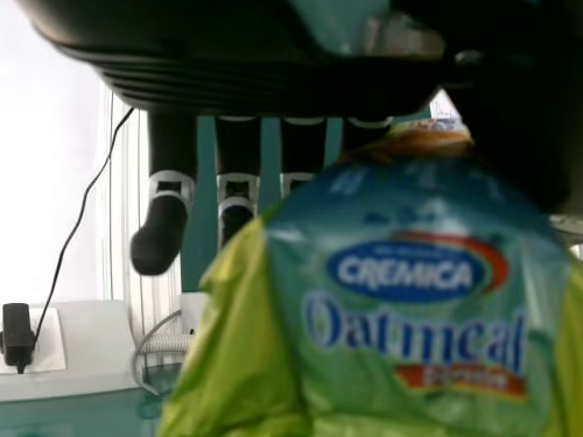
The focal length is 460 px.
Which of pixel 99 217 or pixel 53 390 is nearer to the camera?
pixel 53 390

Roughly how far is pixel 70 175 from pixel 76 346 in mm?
223

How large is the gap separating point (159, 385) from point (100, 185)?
10.55 inches

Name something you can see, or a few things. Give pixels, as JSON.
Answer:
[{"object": "biscuit packet", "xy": [414, 349]}]

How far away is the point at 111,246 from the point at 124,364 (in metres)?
0.17

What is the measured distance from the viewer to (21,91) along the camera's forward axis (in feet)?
1.71

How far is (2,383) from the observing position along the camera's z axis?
0.39 meters

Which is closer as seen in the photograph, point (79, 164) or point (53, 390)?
point (53, 390)

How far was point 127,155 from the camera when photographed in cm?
59.3

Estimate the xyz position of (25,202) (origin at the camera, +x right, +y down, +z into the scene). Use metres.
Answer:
(-0.333, -0.019, 0.512)

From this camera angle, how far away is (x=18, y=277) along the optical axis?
49.3 cm

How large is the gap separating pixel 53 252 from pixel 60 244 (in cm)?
1.4

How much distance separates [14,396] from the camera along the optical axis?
39.4cm

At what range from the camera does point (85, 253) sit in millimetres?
547

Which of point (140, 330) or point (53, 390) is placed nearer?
point (53, 390)

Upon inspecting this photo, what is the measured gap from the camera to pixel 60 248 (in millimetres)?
529

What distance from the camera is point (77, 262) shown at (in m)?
0.54

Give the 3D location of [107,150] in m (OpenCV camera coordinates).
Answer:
(-0.247, -0.091, 0.580)
